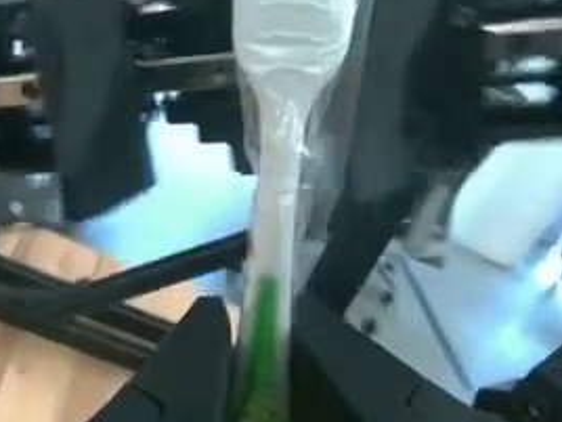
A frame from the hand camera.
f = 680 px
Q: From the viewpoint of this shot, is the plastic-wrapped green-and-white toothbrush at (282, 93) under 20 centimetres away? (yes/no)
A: yes
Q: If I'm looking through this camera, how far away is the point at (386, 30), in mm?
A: 166 millimetres
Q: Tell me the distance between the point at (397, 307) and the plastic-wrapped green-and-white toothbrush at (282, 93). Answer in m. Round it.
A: 3.40 metres
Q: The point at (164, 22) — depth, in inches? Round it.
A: 8 inches
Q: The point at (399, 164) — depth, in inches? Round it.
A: 6 inches
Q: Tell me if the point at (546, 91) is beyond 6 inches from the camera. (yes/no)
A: yes
